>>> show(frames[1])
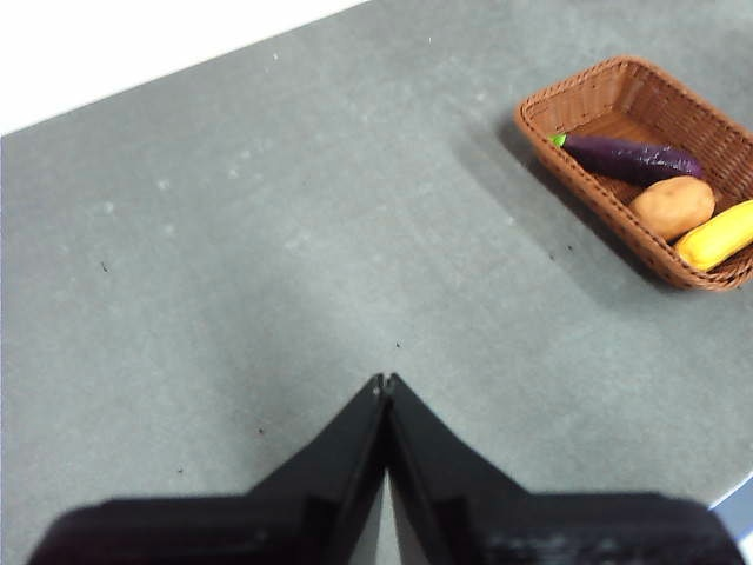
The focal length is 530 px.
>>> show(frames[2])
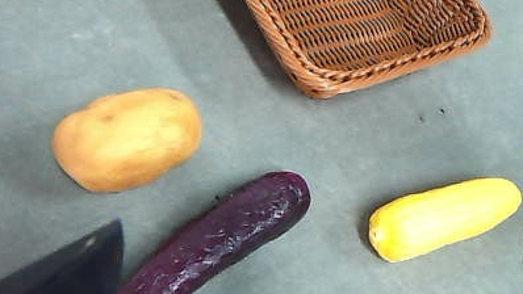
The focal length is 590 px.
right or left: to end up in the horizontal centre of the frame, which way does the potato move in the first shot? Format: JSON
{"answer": "left"}
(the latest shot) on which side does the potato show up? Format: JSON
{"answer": "left"}
